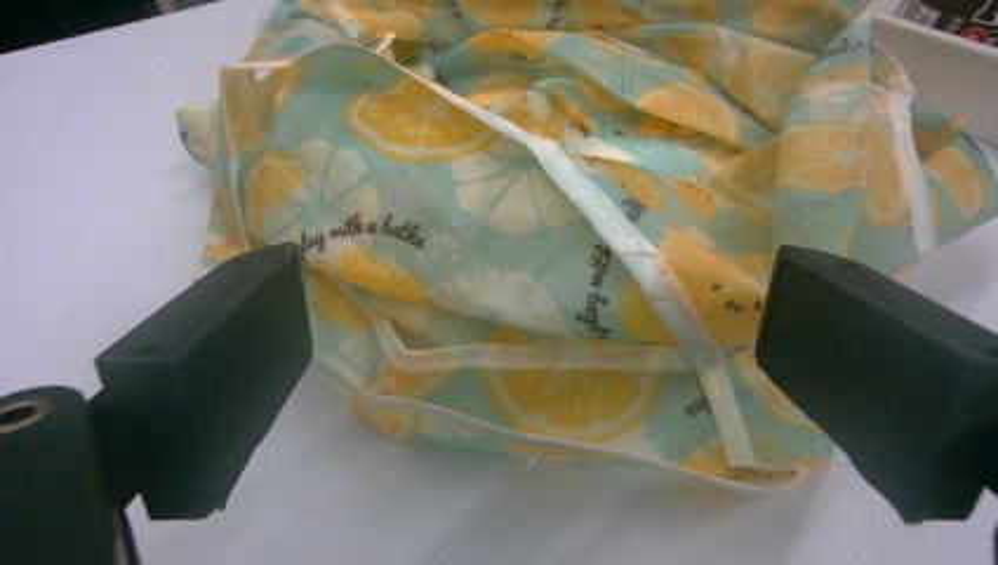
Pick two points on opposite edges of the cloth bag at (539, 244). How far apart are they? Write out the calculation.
Physical size ≈ 23.5 cm
Edges: (208, 244), (935, 244)
Size in the image = 935 - 208 = 727 px
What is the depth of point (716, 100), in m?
0.23
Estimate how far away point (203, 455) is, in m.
0.07
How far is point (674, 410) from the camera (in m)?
0.14
